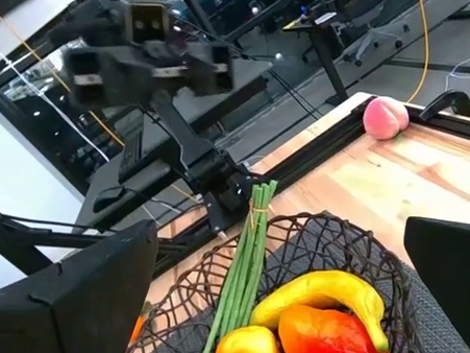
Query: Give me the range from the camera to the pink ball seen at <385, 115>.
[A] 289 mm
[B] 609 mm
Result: [B] 609 mm
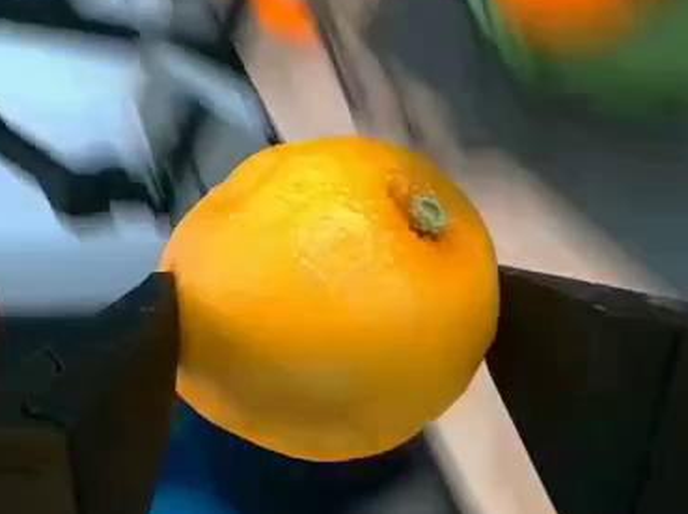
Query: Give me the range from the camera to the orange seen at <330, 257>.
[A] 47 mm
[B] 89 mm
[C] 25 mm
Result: [B] 89 mm
